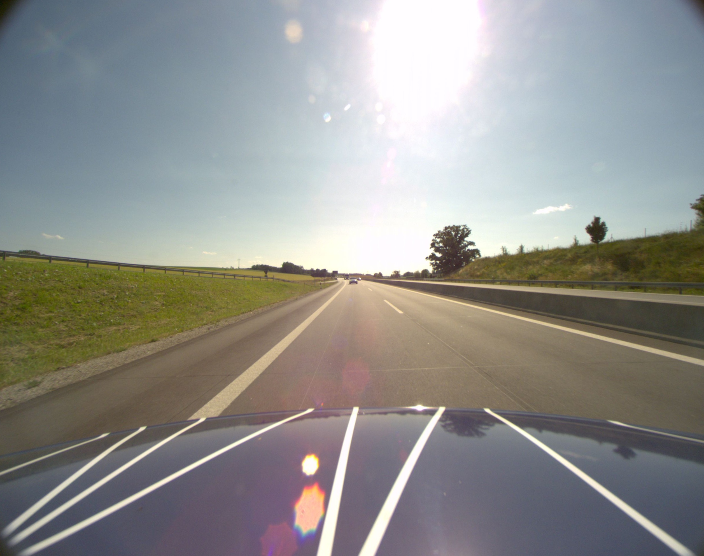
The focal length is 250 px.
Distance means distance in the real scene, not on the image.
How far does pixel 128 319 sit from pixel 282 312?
6.10m

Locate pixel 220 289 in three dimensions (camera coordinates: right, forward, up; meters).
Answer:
(-10.29, 20.17, -0.93)

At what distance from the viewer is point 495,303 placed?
11.8m

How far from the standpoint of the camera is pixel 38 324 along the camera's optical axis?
319 inches

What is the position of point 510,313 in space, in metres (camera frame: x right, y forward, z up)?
(6.31, 9.99, -1.42)

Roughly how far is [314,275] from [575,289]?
144 feet

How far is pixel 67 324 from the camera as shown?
8.74 metres

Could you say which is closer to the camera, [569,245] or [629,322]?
[629,322]

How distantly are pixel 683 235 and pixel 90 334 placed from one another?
4333cm

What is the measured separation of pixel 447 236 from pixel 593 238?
4863 cm

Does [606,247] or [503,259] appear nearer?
[606,247]

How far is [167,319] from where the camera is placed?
11761 mm

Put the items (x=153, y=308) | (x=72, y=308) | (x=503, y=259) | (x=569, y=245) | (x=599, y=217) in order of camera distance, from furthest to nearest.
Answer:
(x=503, y=259), (x=569, y=245), (x=599, y=217), (x=153, y=308), (x=72, y=308)

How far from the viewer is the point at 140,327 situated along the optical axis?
10.2 m

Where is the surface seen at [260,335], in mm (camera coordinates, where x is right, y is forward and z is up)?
(-2747, 7677, -1721)

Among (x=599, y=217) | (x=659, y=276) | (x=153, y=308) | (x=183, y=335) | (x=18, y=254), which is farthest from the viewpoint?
(x=599, y=217)

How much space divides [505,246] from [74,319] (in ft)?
218

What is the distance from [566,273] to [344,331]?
114 ft

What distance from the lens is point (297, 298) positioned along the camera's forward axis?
2081 centimetres

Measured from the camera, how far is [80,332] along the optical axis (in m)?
8.56

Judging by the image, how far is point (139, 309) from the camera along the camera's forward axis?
1162cm

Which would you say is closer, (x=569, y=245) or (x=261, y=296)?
(x=261, y=296)

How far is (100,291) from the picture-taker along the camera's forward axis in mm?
11399
